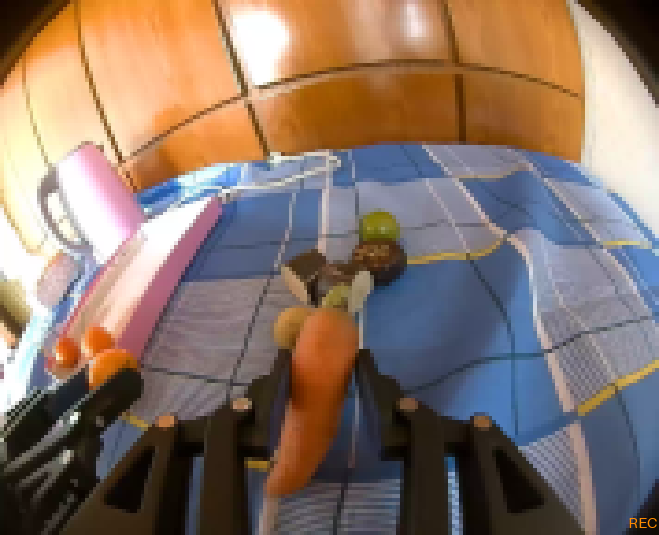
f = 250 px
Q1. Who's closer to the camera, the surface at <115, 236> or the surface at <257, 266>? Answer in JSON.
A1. {"answer": "surface at <257, 266>"}

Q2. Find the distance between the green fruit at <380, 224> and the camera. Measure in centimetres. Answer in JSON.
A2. {"answer_cm": 20}

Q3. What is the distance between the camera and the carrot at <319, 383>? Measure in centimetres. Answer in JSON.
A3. {"answer_cm": 10}

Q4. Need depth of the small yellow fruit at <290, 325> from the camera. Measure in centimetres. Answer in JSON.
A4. {"answer_cm": 15}

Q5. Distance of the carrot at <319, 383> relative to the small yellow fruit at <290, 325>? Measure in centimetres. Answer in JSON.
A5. {"answer_cm": 6}

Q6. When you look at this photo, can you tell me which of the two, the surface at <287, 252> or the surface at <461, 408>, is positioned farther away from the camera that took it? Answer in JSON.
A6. {"answer": "surface at <287, 252>"}

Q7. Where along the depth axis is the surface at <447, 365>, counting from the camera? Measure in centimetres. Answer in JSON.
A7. {"answer_cm": 12}

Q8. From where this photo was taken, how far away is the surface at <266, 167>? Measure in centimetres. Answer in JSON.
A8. {"answer_cm": 43}

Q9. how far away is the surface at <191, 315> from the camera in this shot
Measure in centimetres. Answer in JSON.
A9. {"answer_cm": 20}

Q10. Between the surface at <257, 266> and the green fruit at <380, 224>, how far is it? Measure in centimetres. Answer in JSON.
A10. {"answer_cm": 12}

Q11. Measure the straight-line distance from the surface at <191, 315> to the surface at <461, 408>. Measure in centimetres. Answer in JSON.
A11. {"answer_cm": 21}

